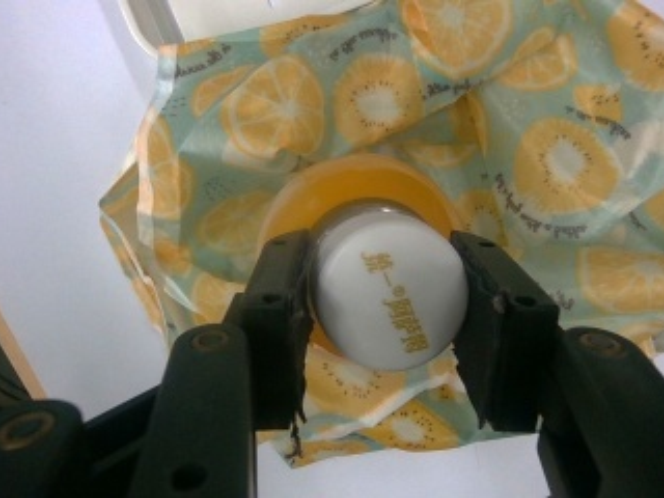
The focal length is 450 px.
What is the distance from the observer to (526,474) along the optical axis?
0.989 feet

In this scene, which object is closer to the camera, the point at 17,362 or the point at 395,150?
the point at 395,150

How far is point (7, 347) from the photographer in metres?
0.278

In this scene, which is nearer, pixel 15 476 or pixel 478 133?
pixel 15 476

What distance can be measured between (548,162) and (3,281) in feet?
0.993

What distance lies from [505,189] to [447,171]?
38 millimetres

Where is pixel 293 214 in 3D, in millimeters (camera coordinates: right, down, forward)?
(-11, -10, 131)

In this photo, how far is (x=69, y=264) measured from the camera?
26.1 centimetres

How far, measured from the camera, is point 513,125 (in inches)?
8.60

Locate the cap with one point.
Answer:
(391, 299)

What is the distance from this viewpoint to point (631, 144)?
20.0cm

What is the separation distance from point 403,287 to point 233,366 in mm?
40

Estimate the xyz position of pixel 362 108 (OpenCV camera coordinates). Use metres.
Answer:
(0.014, -0.064, 0.207)

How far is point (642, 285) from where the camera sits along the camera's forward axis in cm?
18.5

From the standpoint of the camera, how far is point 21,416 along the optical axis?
0.058 m

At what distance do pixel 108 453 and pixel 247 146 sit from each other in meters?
0.130

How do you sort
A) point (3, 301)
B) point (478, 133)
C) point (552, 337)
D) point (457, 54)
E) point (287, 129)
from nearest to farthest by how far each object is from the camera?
point (552, 337) < point (287, 129) < point (457, 54) < point (478, 133) < point (3, 301)

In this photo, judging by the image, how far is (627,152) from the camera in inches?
7.90
